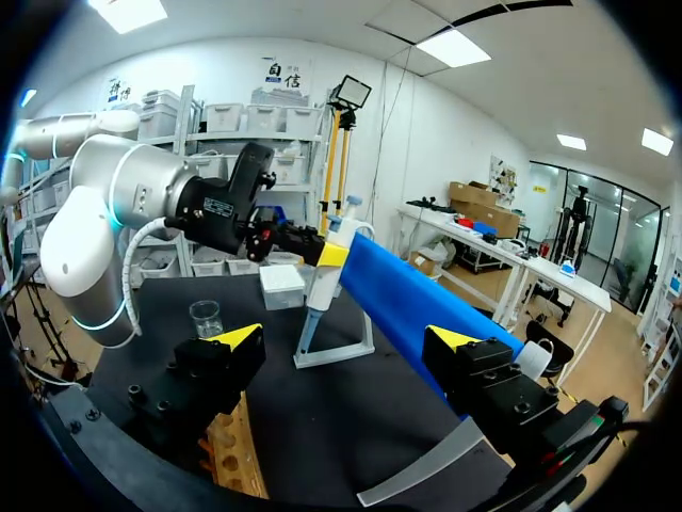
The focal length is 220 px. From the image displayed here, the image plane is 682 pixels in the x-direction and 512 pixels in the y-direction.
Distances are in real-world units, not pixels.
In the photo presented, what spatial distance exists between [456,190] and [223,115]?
290.8cm

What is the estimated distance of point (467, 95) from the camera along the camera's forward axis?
2451 mm

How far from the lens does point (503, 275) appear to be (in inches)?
110.68

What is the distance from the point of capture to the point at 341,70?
75.83 inches

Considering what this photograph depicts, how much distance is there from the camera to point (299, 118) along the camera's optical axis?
5.066 ft

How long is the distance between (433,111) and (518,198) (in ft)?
10.731

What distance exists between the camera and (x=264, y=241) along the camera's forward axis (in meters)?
0.206

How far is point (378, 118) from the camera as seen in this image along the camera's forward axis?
228.9 cm

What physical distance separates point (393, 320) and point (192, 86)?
2.020 m

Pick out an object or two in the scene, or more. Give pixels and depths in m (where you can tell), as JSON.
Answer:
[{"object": "white tip box", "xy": [282, 286], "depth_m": 0.533}, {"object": "glass beaker", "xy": [206, 317]}]

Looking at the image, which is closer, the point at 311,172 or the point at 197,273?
the point at 197,273

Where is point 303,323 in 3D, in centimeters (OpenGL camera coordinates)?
(-10.1, -17.6, -50.7)

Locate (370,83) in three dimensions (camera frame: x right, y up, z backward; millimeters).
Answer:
(287, 1925, -2093)

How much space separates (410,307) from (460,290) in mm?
2512

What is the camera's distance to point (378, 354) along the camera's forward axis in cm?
43.2

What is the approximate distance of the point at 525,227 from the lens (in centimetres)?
305.5

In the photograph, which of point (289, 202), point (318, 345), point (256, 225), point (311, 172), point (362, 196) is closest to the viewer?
point (256, 225)

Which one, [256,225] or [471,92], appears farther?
[471,92]
